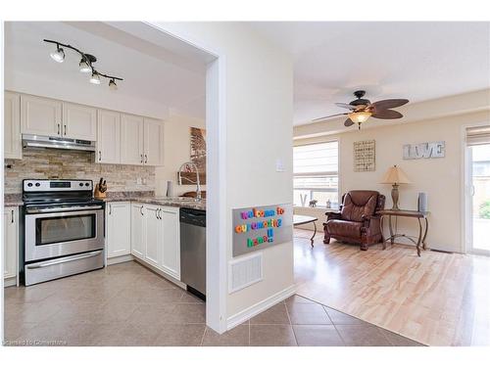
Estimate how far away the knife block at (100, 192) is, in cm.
345.9
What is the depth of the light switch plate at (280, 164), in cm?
228.7
